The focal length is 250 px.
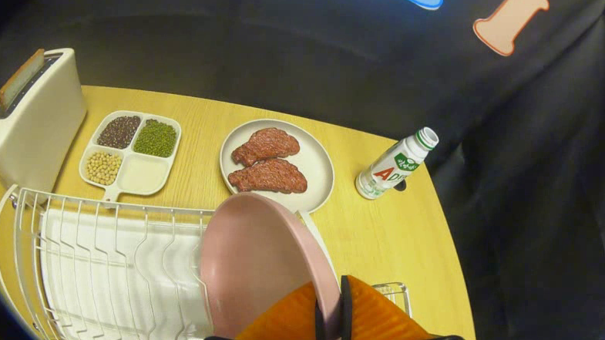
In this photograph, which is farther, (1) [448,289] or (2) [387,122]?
(2) [387,122]

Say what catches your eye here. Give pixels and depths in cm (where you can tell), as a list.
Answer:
- pale plate [318, 163]: 47.4 cm
- dish rack [96, 278]
- white tray [131, 153]: 32.8 cm
- pink plate [254, 267]: 20.5 cm
- cream toaster [33, 120]
- small white bottle [395, 164]: 40.0 cm

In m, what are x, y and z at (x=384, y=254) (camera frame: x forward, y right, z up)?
(0.420, 0.146, -0.176)

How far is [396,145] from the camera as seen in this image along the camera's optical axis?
0.402 m

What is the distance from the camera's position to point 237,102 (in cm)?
53.1

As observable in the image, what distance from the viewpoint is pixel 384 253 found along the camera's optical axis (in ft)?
1.382

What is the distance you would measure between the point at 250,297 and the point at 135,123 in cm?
36.9

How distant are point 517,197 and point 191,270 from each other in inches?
34.56

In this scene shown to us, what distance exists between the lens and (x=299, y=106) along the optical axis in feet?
1.834

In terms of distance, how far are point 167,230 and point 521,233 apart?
0.905m

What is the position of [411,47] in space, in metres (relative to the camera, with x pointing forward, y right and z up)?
(0.427, 0.214, 0.294)

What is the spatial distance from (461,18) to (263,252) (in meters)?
0.580

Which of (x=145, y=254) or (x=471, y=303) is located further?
(x=471, y=303)

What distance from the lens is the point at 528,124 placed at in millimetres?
553

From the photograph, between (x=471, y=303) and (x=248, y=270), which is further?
(x=471, y=303)

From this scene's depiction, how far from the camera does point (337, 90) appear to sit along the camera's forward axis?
1.731 ft

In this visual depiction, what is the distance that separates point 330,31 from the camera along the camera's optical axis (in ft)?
1.306

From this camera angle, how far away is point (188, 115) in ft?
1.448
